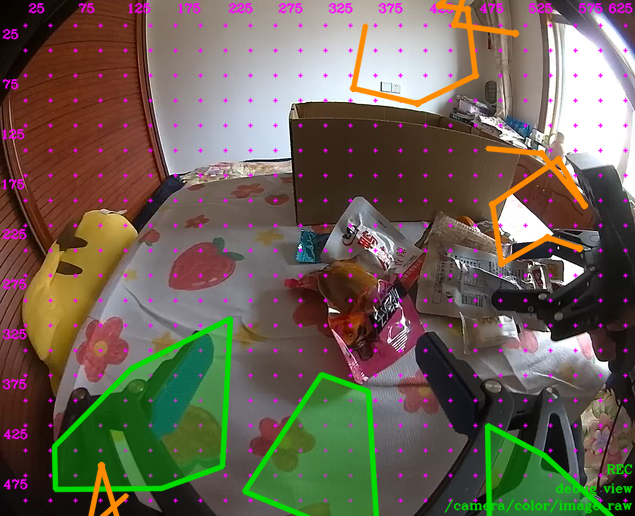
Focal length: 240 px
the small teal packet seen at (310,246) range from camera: 23.5 cm
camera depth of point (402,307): 17.1 cm
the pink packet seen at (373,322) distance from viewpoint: 15.3 cm
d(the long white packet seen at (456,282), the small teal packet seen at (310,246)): 13.7 cm
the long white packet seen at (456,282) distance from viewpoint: 17.3 cm
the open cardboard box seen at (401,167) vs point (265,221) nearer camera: the open cardboard box seen at (401,167)
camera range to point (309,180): 24.3 cm
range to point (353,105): 37.7 cm
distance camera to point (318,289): 18.7 cm
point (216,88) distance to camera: 141.6 cm
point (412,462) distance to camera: 9.7 cm
